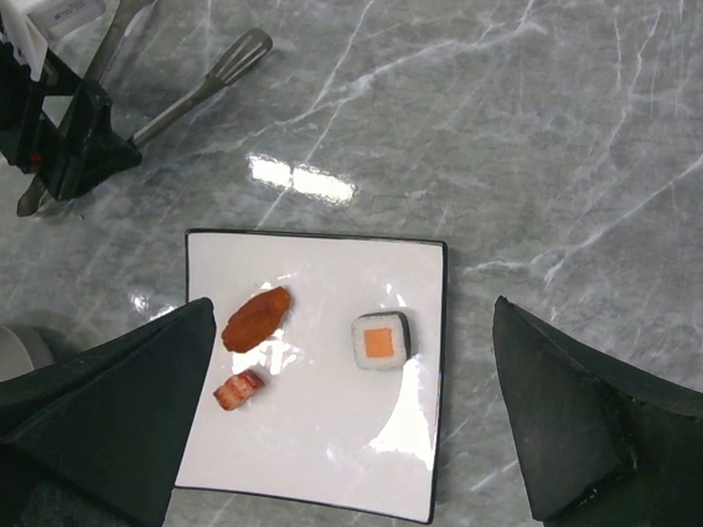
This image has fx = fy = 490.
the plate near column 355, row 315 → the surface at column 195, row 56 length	0.269m
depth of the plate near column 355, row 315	0.392m
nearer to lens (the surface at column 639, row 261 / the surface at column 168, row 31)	the surface at column 639, row 261
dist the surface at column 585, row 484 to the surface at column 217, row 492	0.411m
